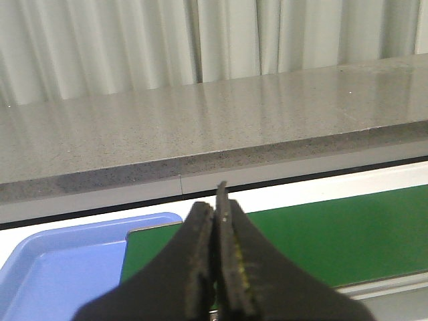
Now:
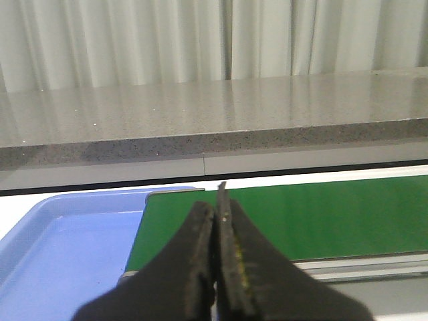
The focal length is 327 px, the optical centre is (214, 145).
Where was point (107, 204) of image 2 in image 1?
[89, 238]
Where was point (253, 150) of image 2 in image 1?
[227, 168]
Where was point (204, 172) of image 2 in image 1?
[182, 191]
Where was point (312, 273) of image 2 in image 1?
hidden
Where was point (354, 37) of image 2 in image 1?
[318, 35]
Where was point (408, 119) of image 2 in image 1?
[369, 128]
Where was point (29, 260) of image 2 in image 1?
[17, 305]
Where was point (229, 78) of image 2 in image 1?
[200, 81]
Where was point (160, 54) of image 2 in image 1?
[129, 62]
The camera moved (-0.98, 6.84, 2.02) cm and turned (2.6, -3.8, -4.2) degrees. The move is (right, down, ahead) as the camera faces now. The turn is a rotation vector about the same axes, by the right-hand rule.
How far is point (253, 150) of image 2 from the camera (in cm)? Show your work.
Same point in image 1: (227, 168)
Lens distortion: small
Without the rotation = (227, 168) rotated by (-2.6, 3.8, 4.2) degrees = (247, 185)
Disparity in y = 185 − 150 = 35 px
Pixels from centre = 185 − 145 = 40 px
Depth = (focal length × move down − pixels from centre × move ahead) / disparity = (327 × 6.84 − 40 × 2.02) / 35 = (2236.68 − 80.8) / 35 = 2155.88 / 35 = 61.6 cm
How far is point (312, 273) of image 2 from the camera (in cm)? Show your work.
Same point in image 1: hidden, so can't triangulate
Estimated depth ≈ 30.9 cm
